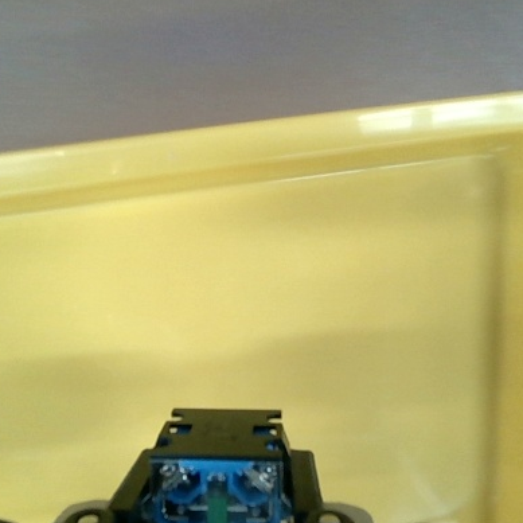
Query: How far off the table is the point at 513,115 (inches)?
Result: 0.8 in.
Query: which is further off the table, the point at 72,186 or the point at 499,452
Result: The point at 72,186.
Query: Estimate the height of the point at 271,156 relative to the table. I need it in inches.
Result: 0.7 in.
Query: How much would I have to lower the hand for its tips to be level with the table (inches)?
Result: 3.2 in.
